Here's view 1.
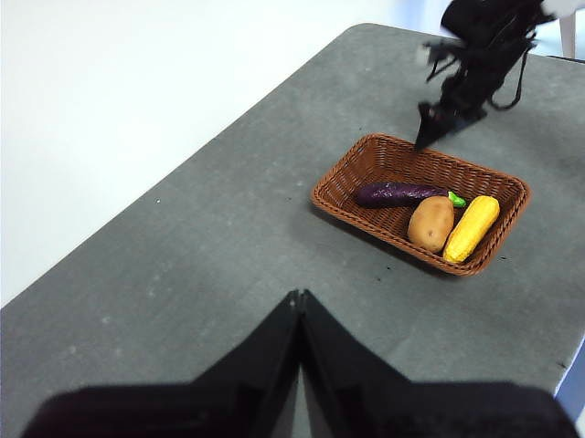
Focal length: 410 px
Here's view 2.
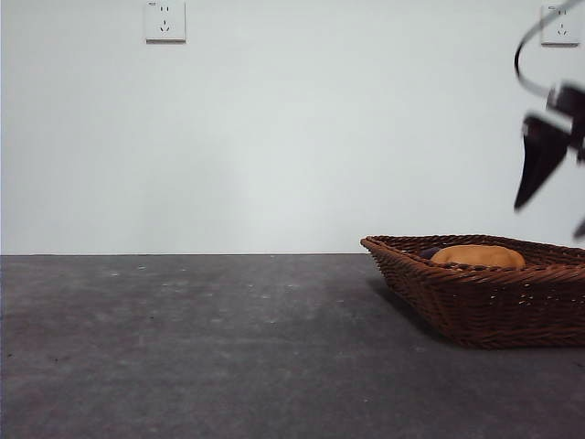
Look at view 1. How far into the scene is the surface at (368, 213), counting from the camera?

693mm

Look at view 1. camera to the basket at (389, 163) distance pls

747mm

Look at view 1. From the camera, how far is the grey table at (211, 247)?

742mm

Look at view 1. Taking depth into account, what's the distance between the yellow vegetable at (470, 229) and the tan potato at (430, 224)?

55mm

